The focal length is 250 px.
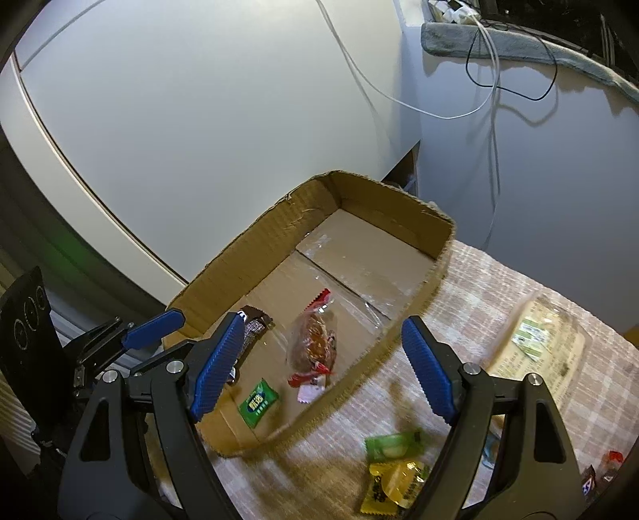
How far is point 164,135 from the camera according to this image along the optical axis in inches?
7.97

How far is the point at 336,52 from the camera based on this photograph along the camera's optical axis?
0.295 meters

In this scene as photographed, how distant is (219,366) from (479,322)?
0.674ft

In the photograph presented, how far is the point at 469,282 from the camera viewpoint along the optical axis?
20.4cm

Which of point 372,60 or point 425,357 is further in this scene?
point 372,60

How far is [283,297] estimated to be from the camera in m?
0.260

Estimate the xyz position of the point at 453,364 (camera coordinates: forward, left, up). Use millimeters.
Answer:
(73, -48, -41)

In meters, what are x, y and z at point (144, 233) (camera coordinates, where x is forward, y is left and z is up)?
(0.229, 0.202, 0.022)

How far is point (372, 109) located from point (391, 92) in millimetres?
81

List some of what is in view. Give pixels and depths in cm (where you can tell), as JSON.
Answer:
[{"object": "shallow cardboard box", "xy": [248, 248], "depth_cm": 26.0}, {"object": "large tan bagged snack", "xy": [538, 343]}, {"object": "small green packet", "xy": [257, 402], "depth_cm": 18.6}, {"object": "yellow packet", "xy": [395, 485]}]

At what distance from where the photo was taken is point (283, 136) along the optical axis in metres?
0.312

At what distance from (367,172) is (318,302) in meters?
0.360

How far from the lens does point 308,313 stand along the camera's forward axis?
198 mm

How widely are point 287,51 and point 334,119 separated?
14.3 centimetres

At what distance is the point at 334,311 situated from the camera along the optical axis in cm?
23.1

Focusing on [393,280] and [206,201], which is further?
[206,201]

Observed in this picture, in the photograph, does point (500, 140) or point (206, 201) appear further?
point (500, 140)

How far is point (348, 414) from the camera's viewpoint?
0.562 ft
